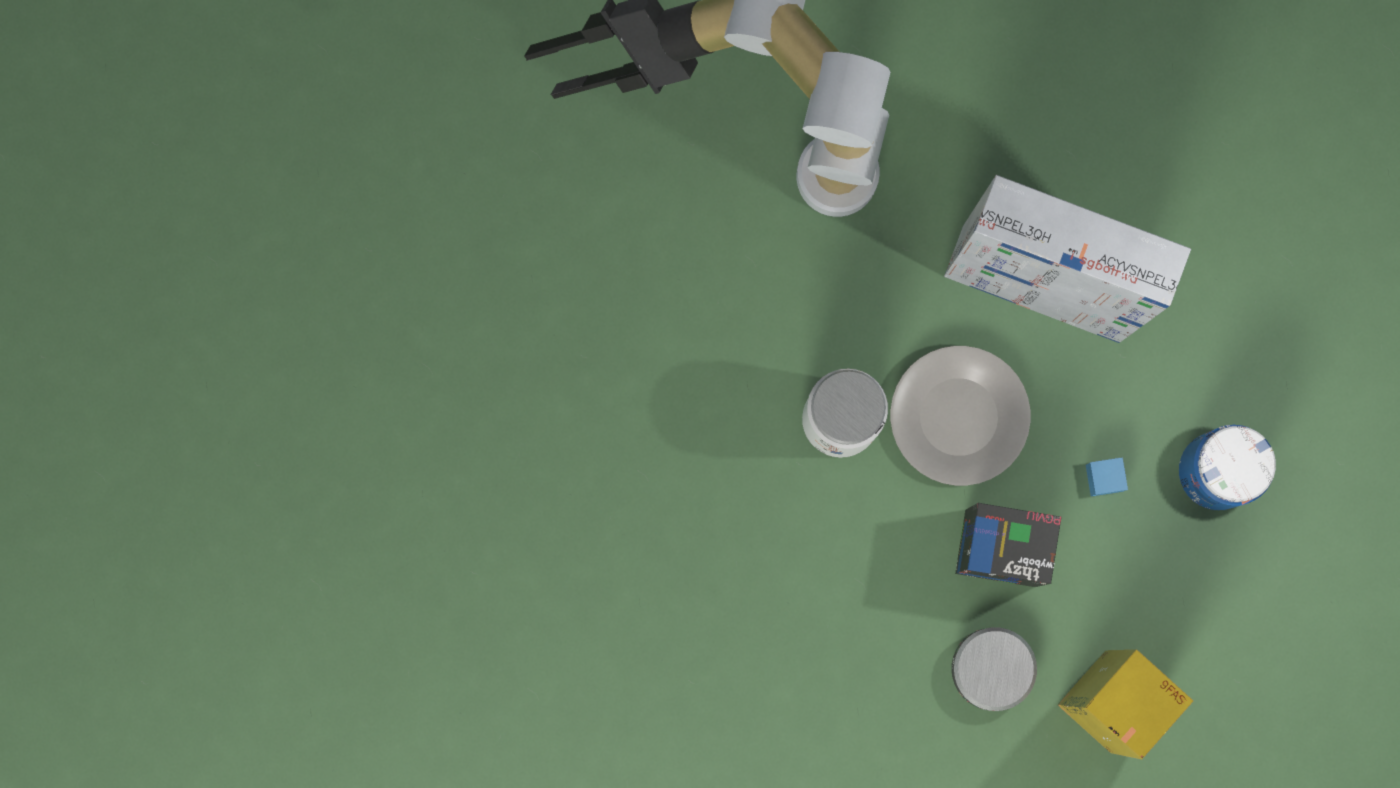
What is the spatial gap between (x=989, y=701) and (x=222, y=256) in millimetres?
921

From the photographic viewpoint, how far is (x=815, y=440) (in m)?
2.712

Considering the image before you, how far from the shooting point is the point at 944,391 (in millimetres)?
2776

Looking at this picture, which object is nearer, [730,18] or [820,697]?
[730,18]

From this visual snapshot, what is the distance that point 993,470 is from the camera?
2.754 meters

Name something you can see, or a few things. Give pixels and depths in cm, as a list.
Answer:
- jar (1227, 467): 266.6 cm

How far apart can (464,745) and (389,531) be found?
23.4 centimetres

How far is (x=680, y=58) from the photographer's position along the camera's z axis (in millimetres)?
2544

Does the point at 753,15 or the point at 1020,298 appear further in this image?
the point at 1020,298

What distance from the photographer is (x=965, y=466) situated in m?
2.762

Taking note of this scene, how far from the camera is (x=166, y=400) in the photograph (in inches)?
109.18

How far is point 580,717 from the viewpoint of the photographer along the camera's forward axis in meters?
2.743

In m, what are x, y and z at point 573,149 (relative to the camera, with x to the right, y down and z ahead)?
(-0.133, -0.257, 2.803)

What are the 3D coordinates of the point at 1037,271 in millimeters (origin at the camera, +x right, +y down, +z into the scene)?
(326, -118, 2575)

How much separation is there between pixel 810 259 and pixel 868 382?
20.7cm

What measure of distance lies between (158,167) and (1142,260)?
103.5cm

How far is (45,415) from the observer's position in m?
2.771

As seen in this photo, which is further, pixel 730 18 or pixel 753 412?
pixel 753 412
